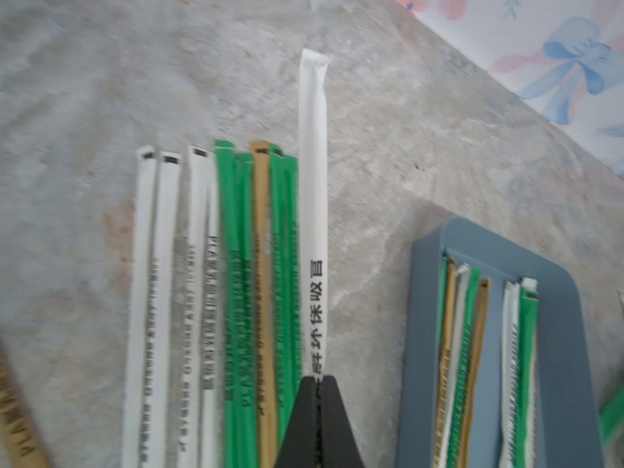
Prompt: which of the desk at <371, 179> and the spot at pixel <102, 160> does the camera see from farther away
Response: desk at <371, 179>

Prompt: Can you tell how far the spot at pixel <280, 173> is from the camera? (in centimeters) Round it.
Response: 22

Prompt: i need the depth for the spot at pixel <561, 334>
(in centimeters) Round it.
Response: 26

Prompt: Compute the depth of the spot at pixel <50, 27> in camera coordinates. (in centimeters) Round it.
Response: 19

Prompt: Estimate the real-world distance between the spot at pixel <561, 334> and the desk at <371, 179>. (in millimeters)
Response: 242

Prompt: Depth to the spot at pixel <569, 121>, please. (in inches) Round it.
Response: 18

